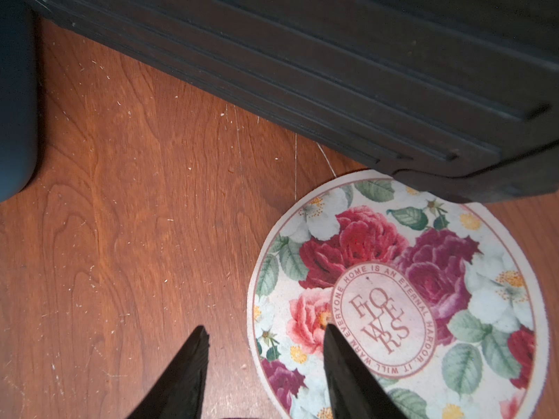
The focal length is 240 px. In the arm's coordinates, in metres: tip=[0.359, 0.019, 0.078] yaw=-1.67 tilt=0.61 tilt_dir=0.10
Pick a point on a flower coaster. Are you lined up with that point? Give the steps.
Flower coaster: pixel (451, 271)
Spot straight below the gripper: (283, 299)
Error right in the picture ≈ 0.109 m
Error up in the picture ≈ 0.020 m
Picture right, in the arm's axes = (cos(yaw), sin(yaw)) = (cos(-1.67), sin(-1.67)) = (-0.099, -0.995)
Picture up, in the arm's axes = (-sin(yaw), cos(yaw)) = (0.995, -0.099)
Move = error right · picture right + error up · picture up = 0.109 · (-0.099, -0.995) + 0.020 · (0.995, -0.099) = (0.009, -0.110) m
New position = tip + move = (0.359, 0.019) + (0.009, -0.110) = (0.368, -0.091) m
Distance to move = √(0.009² + (-0.110)²) = 0.110 m
Lined up (within 0.02 m)? 0.110 ≥ 0.02, so no
